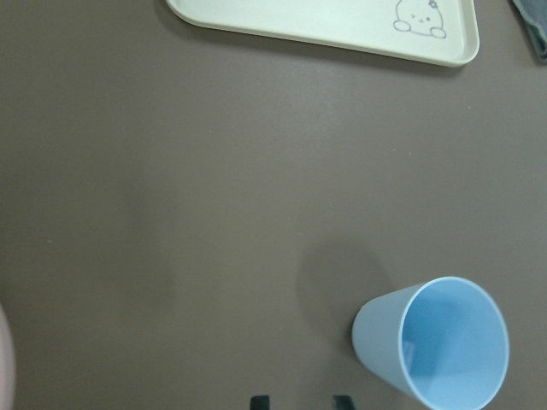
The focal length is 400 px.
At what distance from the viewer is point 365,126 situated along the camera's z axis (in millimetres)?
355

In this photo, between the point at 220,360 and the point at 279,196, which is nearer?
the point at 220,360

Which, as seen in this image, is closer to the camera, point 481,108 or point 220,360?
point 220,360

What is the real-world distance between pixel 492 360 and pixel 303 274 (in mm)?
137

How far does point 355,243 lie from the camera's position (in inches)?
12.84

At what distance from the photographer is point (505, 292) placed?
353 mm

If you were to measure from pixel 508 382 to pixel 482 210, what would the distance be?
0.488 feet

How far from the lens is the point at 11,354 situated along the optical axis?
0.805ft

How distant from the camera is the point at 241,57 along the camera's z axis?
0.339 m

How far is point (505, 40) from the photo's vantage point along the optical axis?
1.402 ft

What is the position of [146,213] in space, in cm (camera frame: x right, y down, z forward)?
(-9.2, 0.5, 28.9)

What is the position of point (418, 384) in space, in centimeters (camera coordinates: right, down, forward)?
(10.5, 12.9, 28.8)

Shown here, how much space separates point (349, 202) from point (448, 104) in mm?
152

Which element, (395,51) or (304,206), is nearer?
(304,206)

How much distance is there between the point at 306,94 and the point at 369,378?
0.238m

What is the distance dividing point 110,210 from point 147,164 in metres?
0.043

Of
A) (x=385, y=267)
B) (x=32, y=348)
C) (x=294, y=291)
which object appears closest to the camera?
(x=32, y=348)

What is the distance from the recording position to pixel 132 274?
277 millimetres

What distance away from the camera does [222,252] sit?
0.296 m

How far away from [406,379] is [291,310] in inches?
3.85

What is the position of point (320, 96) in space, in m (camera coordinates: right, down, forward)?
(0.041, -0.097, 0.350)

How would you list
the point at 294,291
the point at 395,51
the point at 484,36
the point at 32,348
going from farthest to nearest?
1. the point at 484,36
2. the point at 395,51
3. the point at 294,291
4. the point at 32,348

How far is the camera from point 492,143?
389mm
